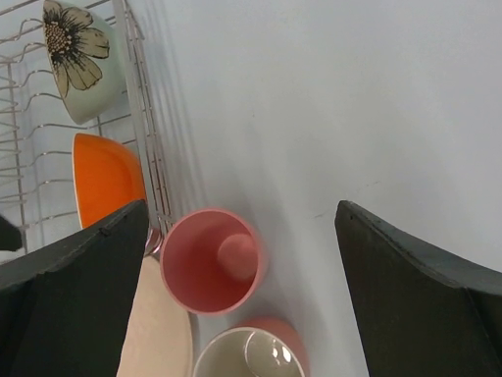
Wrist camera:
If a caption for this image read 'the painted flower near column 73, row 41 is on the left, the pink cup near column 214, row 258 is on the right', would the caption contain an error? No.
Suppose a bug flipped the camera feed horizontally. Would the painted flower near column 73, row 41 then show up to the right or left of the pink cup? Right.
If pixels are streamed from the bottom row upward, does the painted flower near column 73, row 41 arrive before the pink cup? No.
